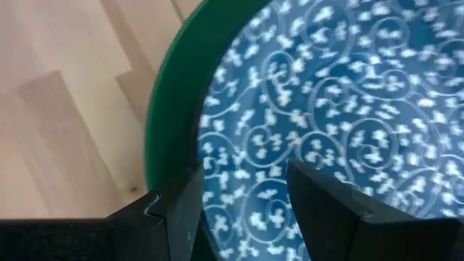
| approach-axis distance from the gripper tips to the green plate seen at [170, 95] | 24 millimeters |
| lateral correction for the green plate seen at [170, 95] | left |
